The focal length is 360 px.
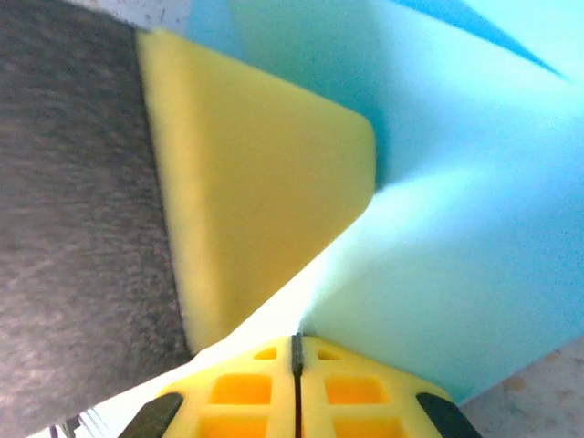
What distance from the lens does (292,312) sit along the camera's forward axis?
92mm

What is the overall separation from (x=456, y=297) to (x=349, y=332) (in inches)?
1.09

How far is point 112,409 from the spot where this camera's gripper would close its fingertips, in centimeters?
21.4

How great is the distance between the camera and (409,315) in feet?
0.230

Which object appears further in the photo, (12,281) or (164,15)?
(164,15)

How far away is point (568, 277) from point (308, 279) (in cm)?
5.0

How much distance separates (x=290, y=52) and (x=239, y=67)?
37 millimetres

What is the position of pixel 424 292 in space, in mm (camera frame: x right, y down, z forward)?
(25, 13, 67)

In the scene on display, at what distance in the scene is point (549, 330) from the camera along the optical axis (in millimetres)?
55

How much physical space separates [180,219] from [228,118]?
1.1 centimetres

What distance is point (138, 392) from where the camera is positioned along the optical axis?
0.643ft

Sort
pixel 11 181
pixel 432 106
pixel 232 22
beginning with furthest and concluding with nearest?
1. pixel 232 22
2. pixel 432 106
3. pixel 11 181

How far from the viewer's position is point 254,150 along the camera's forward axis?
0.130ft

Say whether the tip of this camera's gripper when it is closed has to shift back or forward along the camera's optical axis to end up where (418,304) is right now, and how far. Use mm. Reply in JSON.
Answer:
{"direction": "back", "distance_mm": 25}

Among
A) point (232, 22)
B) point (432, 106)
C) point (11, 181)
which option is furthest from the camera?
point (232, 22)

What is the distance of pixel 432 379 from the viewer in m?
0.071

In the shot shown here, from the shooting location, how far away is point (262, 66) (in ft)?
0.245

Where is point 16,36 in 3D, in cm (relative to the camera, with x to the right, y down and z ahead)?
(-2.2, -1.5, 2.8)

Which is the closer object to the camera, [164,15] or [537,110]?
[537,110]

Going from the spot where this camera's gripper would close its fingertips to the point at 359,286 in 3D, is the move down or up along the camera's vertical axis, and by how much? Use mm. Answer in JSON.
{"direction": "up", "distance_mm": 21}

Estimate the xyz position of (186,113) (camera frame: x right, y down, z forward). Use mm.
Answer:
(-10, -10, 33)

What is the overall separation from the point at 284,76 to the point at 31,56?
0.050 meters

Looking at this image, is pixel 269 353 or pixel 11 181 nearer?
pixel 11 181

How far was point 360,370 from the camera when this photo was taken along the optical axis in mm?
71

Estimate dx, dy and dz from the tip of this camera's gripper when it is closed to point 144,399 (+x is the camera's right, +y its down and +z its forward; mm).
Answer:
(-81, 60, 96)

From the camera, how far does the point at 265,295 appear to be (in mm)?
45
